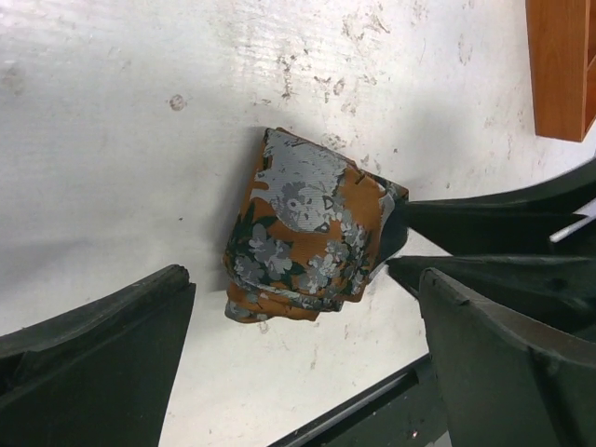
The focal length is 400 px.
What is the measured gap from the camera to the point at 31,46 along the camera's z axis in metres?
0.14

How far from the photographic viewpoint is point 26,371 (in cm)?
6.8

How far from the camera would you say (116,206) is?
17.5cm

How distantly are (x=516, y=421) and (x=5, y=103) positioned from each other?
0.572ft

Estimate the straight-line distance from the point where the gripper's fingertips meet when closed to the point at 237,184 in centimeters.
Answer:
8.1

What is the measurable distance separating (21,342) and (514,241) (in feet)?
0.82

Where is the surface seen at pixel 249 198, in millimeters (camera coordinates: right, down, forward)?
(-23, -11, 191)

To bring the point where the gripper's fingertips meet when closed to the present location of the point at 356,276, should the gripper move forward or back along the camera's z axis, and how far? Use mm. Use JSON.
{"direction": "forward", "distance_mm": 63}

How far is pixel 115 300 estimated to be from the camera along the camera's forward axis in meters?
0.11

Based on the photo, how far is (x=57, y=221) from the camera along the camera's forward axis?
162 mm

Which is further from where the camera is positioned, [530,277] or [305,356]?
[305,356]

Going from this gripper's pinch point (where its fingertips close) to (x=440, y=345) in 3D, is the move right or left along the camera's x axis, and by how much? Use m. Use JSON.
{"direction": "right", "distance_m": 0.042}

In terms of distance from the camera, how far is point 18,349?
0.07m

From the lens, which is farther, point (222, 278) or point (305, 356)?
point (305, 356)

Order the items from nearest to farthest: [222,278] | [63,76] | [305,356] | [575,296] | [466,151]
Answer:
[63,76]
[575,296]
[222,278]
[305,356]
[466,151]

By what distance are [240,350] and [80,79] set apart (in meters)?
0.17

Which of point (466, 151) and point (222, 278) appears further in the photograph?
point (466, 151)

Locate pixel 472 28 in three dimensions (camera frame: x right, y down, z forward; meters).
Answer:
(0.137, -0.152, 0.308)

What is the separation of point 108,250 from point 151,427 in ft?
0.29

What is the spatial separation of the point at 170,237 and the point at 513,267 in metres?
0.17

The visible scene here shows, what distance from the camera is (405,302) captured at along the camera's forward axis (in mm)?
372

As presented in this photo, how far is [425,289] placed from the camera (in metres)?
0.14

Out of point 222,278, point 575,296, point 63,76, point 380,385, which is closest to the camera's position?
point 63,76

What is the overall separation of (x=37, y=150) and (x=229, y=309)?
0.11 metres

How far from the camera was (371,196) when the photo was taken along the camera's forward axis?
7.90 inches

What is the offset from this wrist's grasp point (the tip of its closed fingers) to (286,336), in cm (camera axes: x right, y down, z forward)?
(-1.0, 5.8, 12.6)

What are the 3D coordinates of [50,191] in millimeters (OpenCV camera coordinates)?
(-94, -12, 158)
